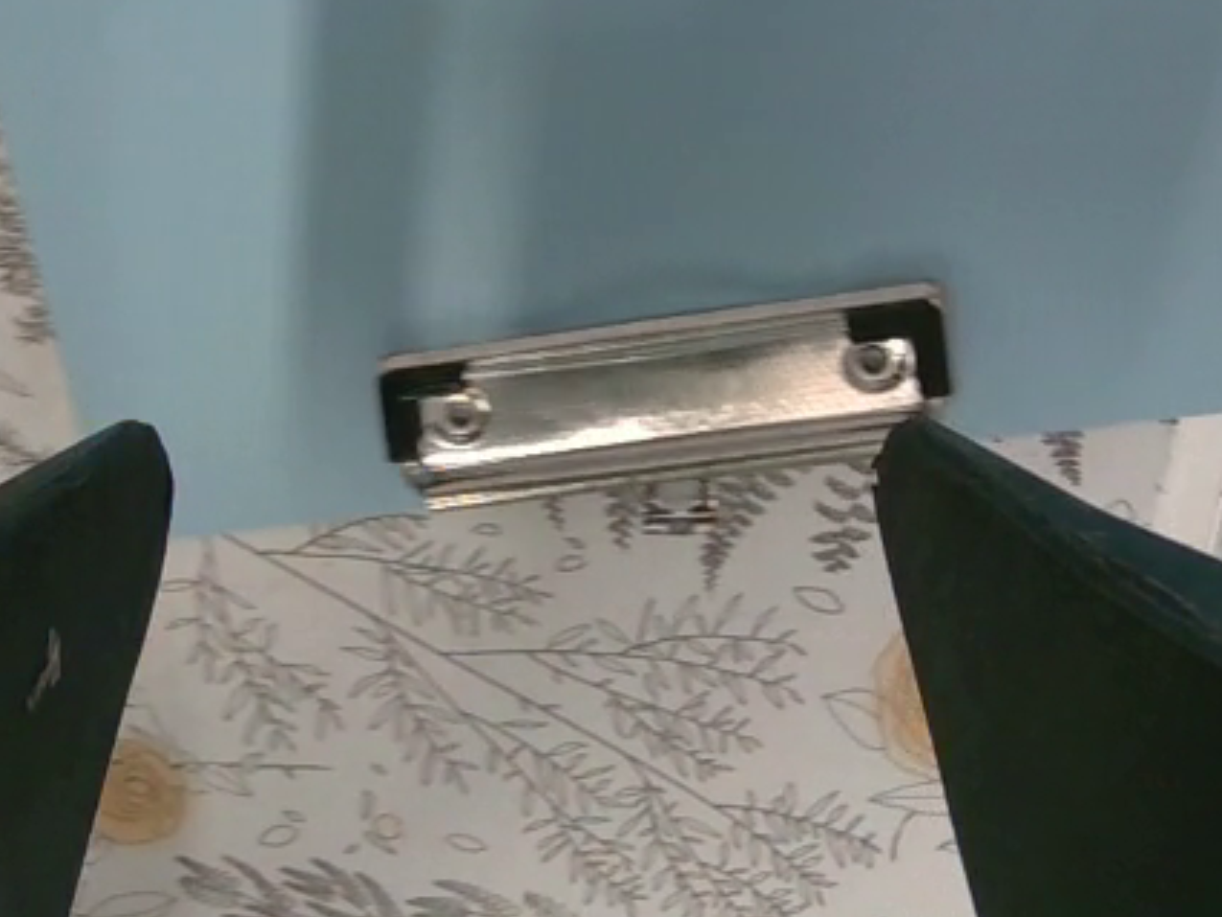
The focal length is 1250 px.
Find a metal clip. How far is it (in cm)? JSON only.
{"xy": [763, 383], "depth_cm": 21.7}
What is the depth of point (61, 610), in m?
0.115
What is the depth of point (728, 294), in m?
0.216
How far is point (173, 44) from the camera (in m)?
0.213
